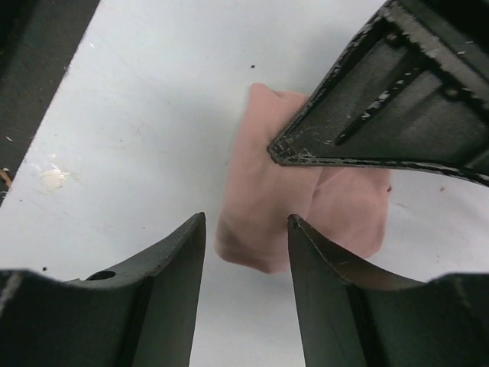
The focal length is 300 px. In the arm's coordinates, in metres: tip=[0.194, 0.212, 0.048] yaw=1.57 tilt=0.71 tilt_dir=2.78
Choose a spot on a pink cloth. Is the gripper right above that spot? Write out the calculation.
Pink cloth: pixel (344, 202)
Going straight down, the gripper lands at: (235, 207)
Offset right in the image ≈ 0.069 m
Offset up in the image ≈ -0.003 m
Image right, in the arm's axes = (cos(yaw), sin(yaw)) = (cos(1.57), sin(1.57)) = (0.001, 1.000)
Image up, in the arm's axes = (-sin(yaw), cos(yaw)) = (-1.000, 0.001)
Move = offset right * image right + offset up * image up = 0.069 * (0.001, 1.000) + (-0.003) * (-1.000, 0.001) = (0.003, 0.069) m
Target = tip + move = (0.194, 0.212) + (0.003, 0.069) = (0.197, 0.281) m
Length of the move = sqrt(0.003^2 + 0.069^2) = 0.069 m
Lined up (within 0.02 m)? 0.069 >= 0.02, so no
